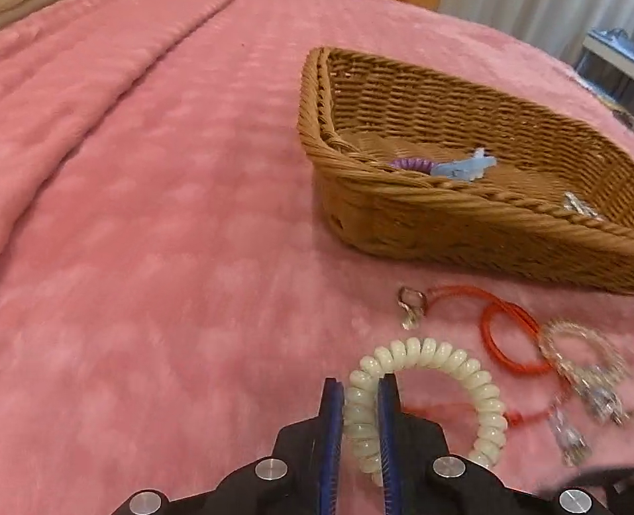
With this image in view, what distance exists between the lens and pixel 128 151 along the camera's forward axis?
232mm

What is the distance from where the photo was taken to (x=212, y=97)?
0.999ft

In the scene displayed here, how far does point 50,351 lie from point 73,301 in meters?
0.03

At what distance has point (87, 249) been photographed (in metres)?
0.17

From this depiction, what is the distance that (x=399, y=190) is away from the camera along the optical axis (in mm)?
145

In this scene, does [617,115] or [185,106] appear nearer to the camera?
[185,106]

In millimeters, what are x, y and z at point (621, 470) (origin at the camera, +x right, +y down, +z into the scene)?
(113, 79, 106)

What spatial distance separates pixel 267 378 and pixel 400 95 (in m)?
0.23

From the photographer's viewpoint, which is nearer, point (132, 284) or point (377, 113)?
point (132, 284)

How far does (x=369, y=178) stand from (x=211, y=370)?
9.0cm

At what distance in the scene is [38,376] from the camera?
0.399 ft

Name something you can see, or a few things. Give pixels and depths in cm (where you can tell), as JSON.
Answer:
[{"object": "wicker basket", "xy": [502, 242], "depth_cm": 18.3}, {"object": "orange cord", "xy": [509, 335]}, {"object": "purple hair tie", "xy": [413, 163]}, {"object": "cream spiral hair tie", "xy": [456, 374]}]

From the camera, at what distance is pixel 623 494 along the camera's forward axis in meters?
0.11

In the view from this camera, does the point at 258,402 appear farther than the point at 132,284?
No

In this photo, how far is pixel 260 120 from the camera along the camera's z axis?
0.945ft

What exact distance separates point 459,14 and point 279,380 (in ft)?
6.86

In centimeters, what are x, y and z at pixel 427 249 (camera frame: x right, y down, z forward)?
(5.4, -0.4, 19.4)

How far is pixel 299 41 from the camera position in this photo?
48.0cm
